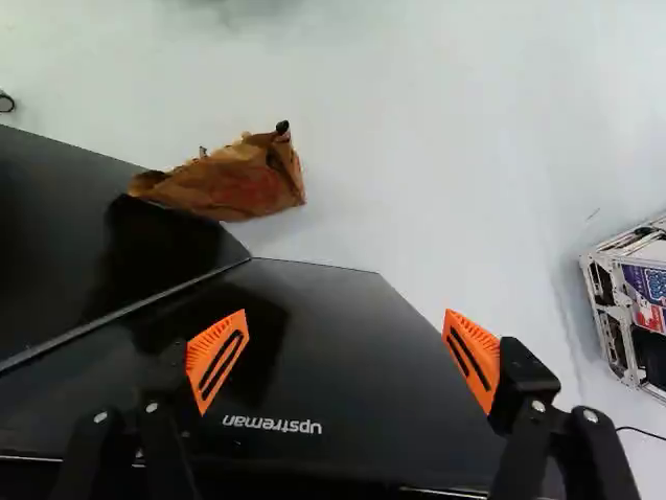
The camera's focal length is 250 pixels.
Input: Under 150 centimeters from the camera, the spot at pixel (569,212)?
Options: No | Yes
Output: Yes
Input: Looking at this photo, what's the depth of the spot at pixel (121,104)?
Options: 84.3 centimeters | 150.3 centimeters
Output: 84.3 centimeters
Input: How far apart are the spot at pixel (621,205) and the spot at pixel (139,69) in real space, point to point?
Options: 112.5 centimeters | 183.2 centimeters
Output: 183.2 centimeters
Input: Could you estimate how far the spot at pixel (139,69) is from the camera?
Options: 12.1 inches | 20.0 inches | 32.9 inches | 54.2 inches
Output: 32.9 inches
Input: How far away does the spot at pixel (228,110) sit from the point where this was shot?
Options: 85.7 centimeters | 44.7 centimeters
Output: 85.7 centimeters
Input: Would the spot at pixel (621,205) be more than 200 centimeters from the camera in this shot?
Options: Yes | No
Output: No
